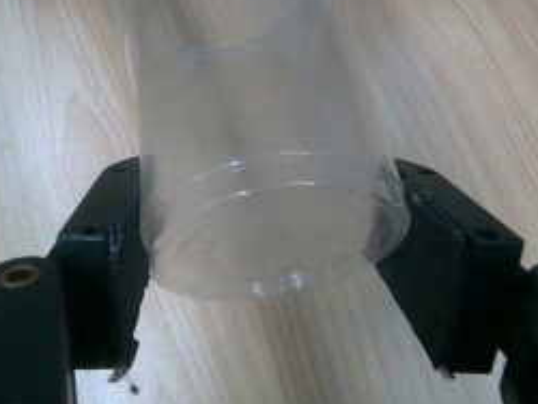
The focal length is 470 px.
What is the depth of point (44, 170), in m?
0.20
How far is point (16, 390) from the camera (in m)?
0.05
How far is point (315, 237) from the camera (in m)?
0.08
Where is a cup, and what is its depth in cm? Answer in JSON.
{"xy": [274, 209], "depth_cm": 7.5}
